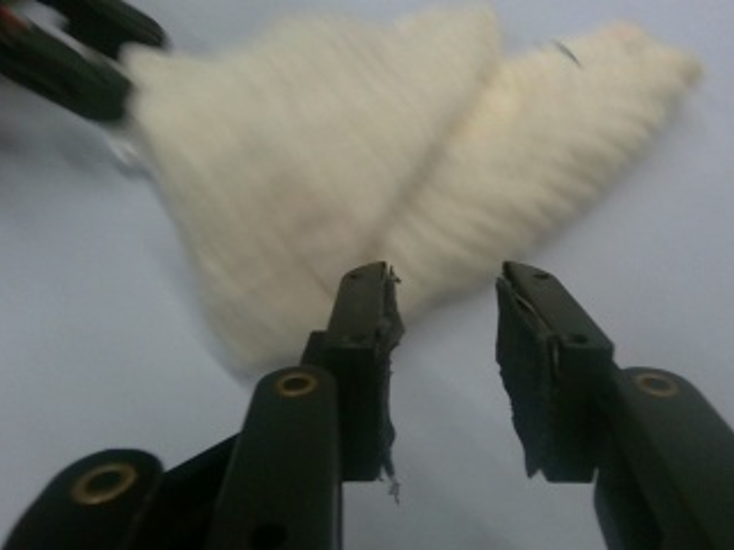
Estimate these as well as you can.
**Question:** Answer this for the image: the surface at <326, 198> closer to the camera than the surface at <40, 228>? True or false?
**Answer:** True.

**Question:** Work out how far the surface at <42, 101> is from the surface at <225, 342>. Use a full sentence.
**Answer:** The estimated distance from the surface at <225, 342> to the surface at <42, 101> is 176 mm.

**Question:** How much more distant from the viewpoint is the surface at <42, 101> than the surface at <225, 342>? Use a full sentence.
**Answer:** The difference in camera distance, the surface at <42, 101> minus the surface at <225, 342>, is 82 mm.

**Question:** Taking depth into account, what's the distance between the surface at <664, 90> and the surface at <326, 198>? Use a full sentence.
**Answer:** The surface at <326, 198> lies at a distance from the surface at <664, 90> of about 137 mm.

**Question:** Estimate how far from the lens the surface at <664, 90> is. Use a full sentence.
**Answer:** The surface at <664, 90> lies at roughly 184 mm from the camera.

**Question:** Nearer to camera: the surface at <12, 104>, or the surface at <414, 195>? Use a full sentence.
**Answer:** The nearer to the camera, of the surface at <12, 104> and the surface at <414, 195>, is the surface at <414, 195>.

